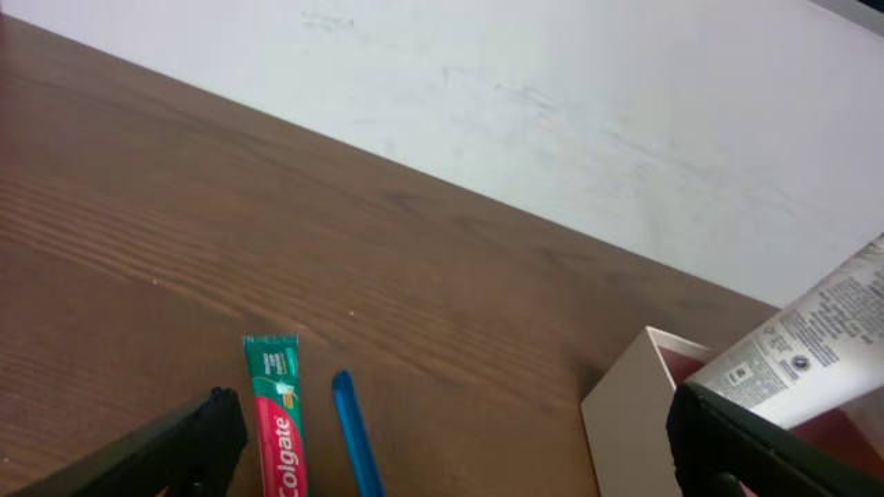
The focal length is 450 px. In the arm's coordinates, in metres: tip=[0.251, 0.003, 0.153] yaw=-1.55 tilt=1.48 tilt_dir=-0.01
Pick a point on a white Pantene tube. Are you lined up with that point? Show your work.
White Pantene tube: pixel (805, 363)
Going straight down, the gripper lands: below the picture
Offset right in the picture ~ 0.218 m
Offset up in the picture ~ 0.110 m
Picture right, in the arm's axes = (cos(yaw), sin(yaw)) = (cos(-1.55), sin(-1.55)) = (0.021, -1.000)
Picture up, in the arm's axes = (-sin(yaw), cos(yaw)) = (1.000, 0.021)
Move = offset right * picture right + offset up * picture up = 0.218 * (0.021, -1.000) + 0.110 * (1.000, 0.021) = (0.115, -0.216) m
Target = tip + move = (0.251, 0.003) + (0.115, -0.216) = (0.366, -0.213) m
Distance to move = sqrt(0.115**2 + (-0.216)**2) = 0.245 m
Lined up (within 0.02 m)? 0.245 >= 0.02, so no
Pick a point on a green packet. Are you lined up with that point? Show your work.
Green packet: pixel (271, 351)
Going straight down, the gripper lands: below the picture
Offset right in the picture ~ -0.056 m
Offset up in the picture ~ 0.143 m
Picture right, in the arm's axes = (cos(yaw), sin(yaw)) = (cos(-1.55), sin(-1.55)) = (0.021, -1.000)
Picture up, in the arm's axes = (-sin(yaw), cos(yaw)) = (1.000, 0.021)
Move = offset right * picture right + offset up * picture up = -0.056 * (0.021, -1.000) + 0.143 * (1.000, 0.021) = (0.142, 0.059) m
Target = tip + move = (0.251, 0.003) + (0.142, 0.059) = (0.393, 0.062) m
Distance to move = sqrt(0.142**2 + 0.059**2) = 0.154 m
Lined up (within 0.02 m)? 0.154 >= 0.02, so no
